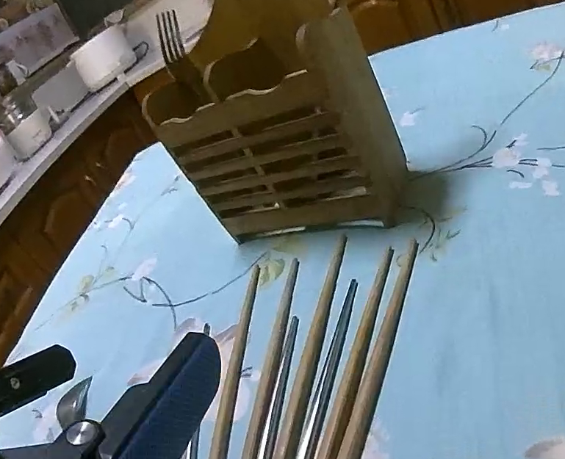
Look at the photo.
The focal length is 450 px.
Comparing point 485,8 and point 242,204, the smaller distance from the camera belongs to point 242,204.
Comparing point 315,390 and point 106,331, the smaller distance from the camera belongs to point 315,390.
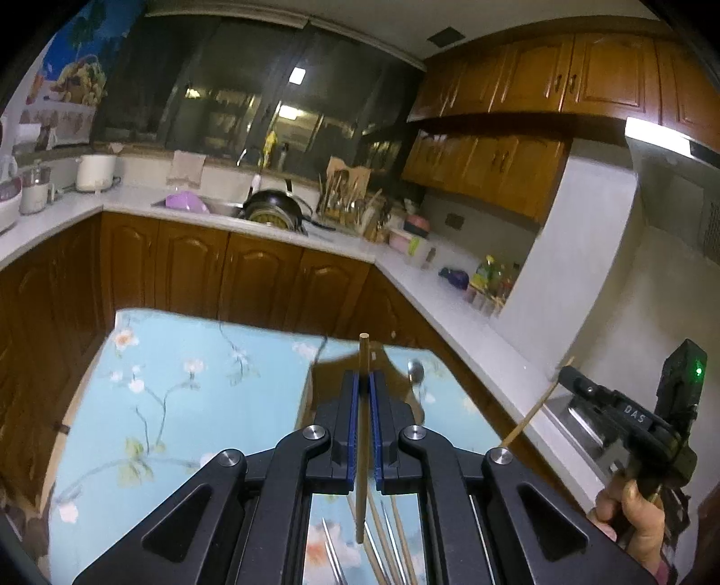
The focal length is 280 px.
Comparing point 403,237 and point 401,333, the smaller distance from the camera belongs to point 401,333.
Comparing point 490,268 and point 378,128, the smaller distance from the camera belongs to point 490,268.
